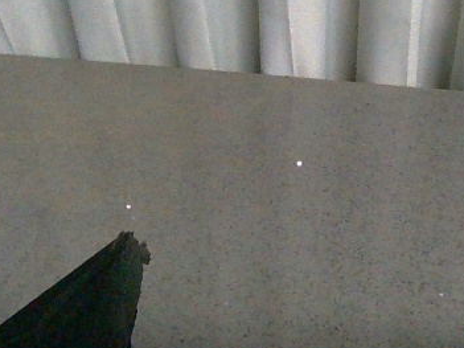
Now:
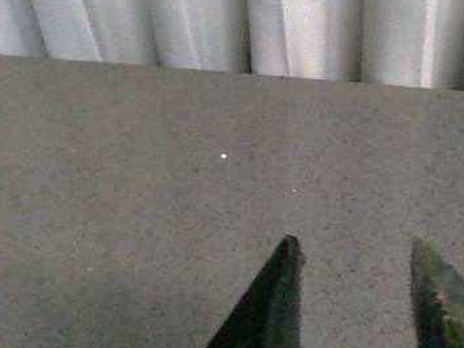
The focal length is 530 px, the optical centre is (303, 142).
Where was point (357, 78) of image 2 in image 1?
[353, 78]
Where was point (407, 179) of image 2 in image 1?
[394, 155]
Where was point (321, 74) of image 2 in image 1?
[322, 75]
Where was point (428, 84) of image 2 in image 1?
[414, 83]
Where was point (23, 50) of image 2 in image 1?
[59, 53]
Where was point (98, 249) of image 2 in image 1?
[135, 205]
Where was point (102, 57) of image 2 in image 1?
[129, 59]
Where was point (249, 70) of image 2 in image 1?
[258, 71]
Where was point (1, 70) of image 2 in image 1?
[39, 67]
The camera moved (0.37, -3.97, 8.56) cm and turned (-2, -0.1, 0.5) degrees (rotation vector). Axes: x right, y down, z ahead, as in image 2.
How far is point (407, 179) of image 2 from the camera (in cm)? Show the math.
In image 1: (394, 155)
Lens distortion: small
Without the rotation = (394, 155) rotated by (2, 0.1, -0.5) degrees = (395, 136)
Shift in y = 136 − 179 = -43 px
Pixels from centre = 136 − 142 = -6 px
Depth = (focal length × move down − pixels from centre × move ahead) ÷ shift = (530 × (-3.97) − (-6) × 8.56) ÷ (-43) = (-2104.1 − (-51.36)) ÷ (-43) = -2052.74 ÷ (-43) = 47.7 cm
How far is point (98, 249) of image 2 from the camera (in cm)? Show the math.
In image 1: (135, 205)
Lens distortion: small
Without the rotation = (135, 205) rotated by (2, 0.1, -0.5) degrees = (137, 188)
Shift in y = 188 − 249 = -61 px
Pixels from centre = 188 − 142 = 46 px
Depth = (focal length × move down − pixels from centre × move ahead) ÷ shift = (530 × (-3.97) − 46 × 8.56) ÷ (-61) = (-2104.1 − 393.76) ÷ (-61) = -2497.86 ÷ (-61) = 40.9 cm
